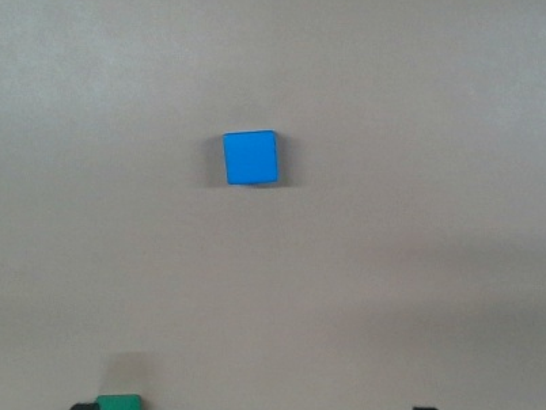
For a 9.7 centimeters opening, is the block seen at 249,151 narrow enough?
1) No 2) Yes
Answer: 2
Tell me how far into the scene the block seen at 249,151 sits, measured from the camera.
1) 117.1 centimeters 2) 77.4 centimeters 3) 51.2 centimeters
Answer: 3
